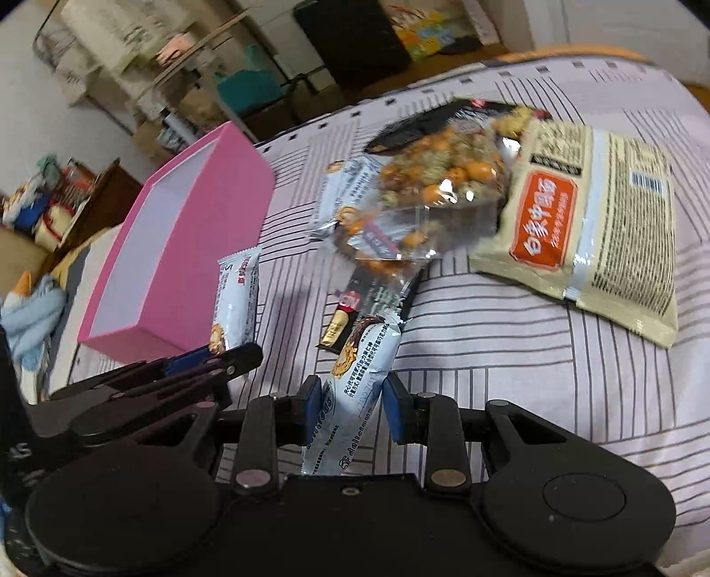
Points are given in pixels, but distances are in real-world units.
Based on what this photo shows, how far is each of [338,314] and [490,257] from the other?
117mm

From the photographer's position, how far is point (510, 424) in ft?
0.25

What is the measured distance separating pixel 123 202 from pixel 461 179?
142.5cm

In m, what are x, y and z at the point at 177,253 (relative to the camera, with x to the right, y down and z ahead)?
(-0.155, -0.050, 0.269)

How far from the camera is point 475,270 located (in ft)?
0.74

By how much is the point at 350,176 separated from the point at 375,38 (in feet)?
4.26

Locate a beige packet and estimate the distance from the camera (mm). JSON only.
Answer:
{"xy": [590, 222], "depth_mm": 156}

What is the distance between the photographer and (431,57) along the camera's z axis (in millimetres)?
1209

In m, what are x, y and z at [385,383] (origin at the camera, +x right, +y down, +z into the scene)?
(0.015, 0.030, 0.133)

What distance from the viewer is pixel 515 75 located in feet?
0.98

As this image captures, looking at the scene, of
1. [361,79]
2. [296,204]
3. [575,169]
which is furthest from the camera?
[361,79]

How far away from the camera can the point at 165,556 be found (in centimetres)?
3.2

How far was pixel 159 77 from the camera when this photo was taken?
69.0cm

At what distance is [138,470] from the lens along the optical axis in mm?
52

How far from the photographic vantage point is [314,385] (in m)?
0.13

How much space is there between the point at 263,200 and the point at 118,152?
1.73m

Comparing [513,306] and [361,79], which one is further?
[361,79]

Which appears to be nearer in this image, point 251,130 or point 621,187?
point 621,187
